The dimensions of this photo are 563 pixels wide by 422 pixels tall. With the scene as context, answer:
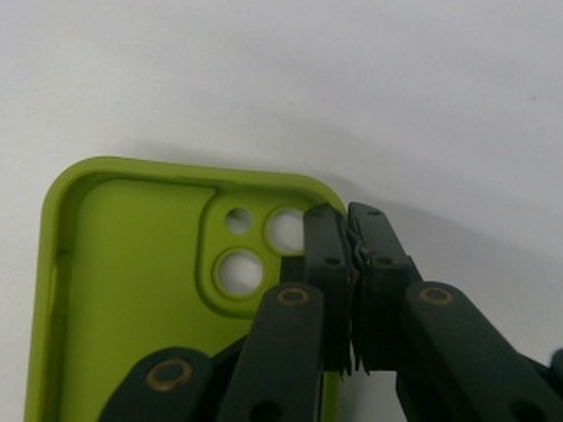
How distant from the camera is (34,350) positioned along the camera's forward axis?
9.3cm

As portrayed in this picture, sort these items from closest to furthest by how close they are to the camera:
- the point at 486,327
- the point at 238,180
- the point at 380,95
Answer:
the point at 486,327
the point at 238,180
the point at 380,95

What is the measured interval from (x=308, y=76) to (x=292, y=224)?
0.05 metres

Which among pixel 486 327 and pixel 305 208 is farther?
pixel 305 208

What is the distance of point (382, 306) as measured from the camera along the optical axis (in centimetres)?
7.6

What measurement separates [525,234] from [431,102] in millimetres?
48

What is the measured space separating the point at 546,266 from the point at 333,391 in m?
0.07

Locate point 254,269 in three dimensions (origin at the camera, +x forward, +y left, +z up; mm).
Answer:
(96, 7, -15)

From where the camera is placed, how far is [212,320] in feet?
0.31

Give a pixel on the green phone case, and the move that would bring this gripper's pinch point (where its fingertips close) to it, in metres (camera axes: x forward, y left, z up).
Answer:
[127,282], offset (-0.015, 0.054, -0.011)

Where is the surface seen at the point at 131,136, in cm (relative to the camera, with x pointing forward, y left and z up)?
(12.1, 4.6, 2.3)

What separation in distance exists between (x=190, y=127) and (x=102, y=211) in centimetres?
3.8

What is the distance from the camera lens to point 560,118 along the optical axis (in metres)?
0.11

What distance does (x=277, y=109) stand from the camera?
0.12 m

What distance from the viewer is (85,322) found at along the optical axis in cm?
9.7

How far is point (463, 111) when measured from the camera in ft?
0.37

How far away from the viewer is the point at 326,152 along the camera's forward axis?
11.5 cm
